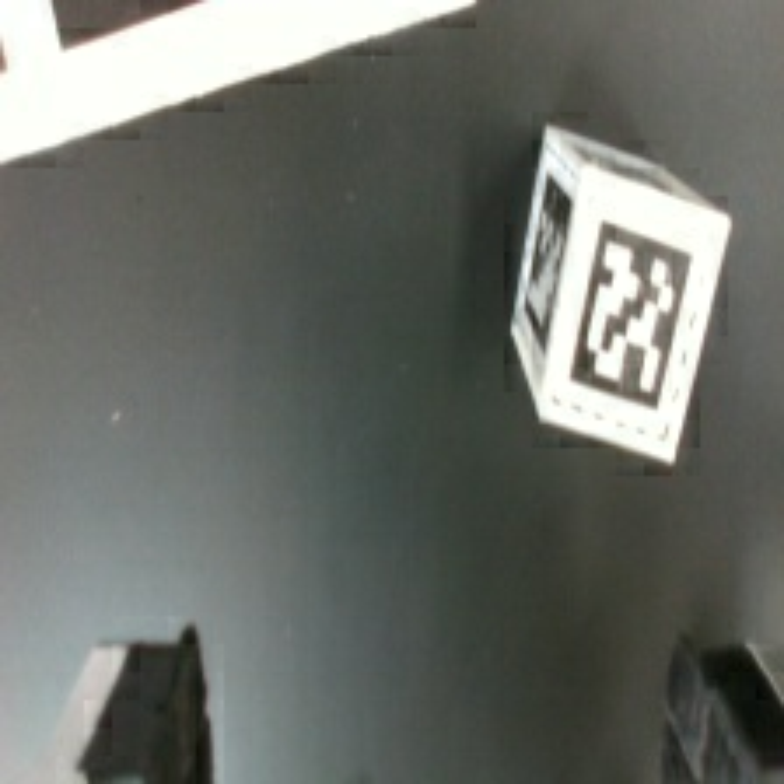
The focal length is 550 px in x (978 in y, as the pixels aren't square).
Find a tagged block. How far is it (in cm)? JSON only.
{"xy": [617, 274], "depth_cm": 11.3}
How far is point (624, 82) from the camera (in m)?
0.135
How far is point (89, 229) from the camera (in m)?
0.139
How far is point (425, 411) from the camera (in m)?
0.152
